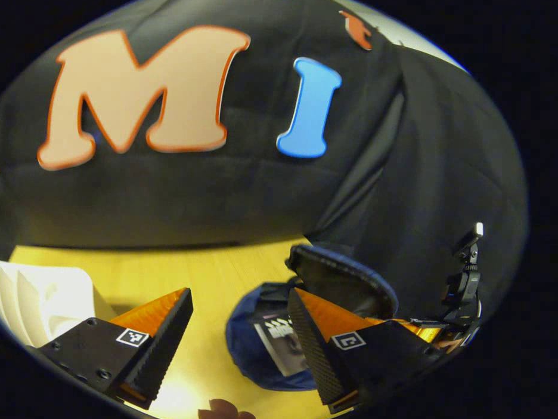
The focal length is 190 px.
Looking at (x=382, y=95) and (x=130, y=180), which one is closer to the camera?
(x=130, y=180)

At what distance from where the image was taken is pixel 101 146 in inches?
7.25

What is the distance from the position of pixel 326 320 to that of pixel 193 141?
12.48 inches

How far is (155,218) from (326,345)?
377 mm

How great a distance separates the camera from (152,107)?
0.196m

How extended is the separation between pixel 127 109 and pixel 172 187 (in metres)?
0.179

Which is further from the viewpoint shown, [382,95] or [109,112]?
[382,95]

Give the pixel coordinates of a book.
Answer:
(280, 345)

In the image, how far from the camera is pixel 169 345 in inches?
2.55

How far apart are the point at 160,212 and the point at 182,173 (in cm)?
10.4

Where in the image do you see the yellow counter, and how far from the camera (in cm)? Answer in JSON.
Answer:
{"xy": [197, 276], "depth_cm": 45.5}

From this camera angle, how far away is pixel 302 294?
132mm

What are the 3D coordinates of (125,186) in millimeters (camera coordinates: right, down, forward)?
(-261, -48, 248)

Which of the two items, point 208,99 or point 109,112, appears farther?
point 208,99

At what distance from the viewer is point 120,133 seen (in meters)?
0.191

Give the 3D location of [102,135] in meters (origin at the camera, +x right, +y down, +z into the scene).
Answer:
(-0.259, -0.134, 0.175)

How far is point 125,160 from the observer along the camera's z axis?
225 mm

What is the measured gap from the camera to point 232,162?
0.335 metres

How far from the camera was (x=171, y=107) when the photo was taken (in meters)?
0.214

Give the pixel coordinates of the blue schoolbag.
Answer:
[250,348]
